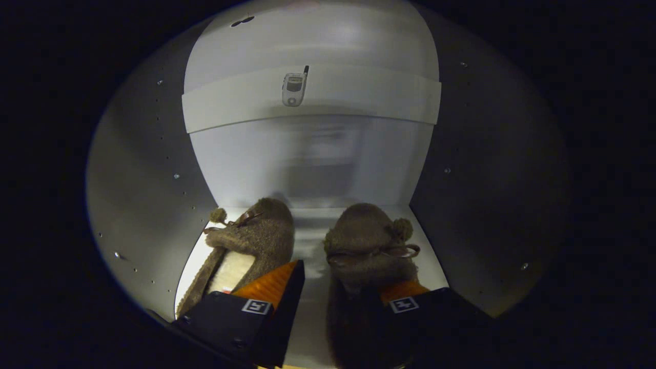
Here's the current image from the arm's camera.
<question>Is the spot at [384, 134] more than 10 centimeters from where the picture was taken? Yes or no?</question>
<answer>Yes.</answer>
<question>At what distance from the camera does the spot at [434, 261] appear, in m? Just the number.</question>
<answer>0.164</answer>
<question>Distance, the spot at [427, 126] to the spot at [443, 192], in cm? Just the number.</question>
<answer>9.5</answer>
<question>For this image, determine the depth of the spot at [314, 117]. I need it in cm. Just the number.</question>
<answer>16.9</answer>
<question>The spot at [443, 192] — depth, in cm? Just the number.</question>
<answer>16.5</answer>
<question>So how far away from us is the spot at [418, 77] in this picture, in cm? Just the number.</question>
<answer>12.8</answer>
